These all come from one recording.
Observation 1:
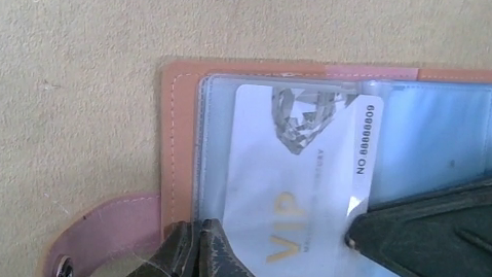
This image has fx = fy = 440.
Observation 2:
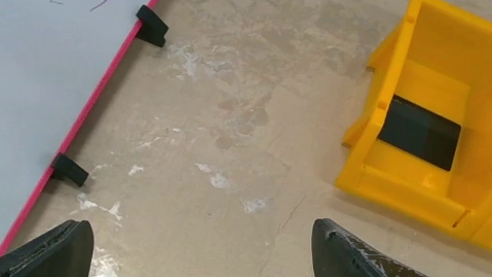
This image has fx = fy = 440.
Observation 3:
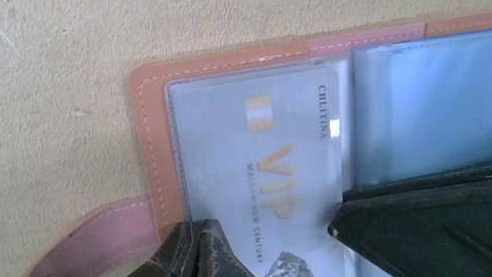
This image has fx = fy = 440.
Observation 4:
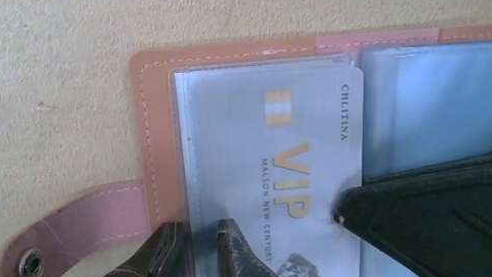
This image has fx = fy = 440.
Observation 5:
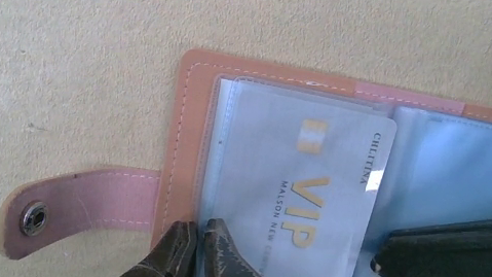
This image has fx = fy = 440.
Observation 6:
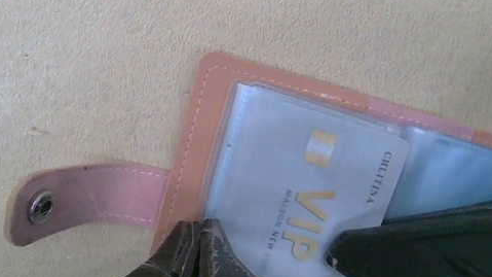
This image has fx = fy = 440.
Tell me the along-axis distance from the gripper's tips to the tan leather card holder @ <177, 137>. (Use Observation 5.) 0.023 m
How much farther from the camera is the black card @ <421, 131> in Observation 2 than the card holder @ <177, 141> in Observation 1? 0.276 m
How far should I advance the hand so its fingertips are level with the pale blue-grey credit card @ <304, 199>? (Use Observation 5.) 0.008 m
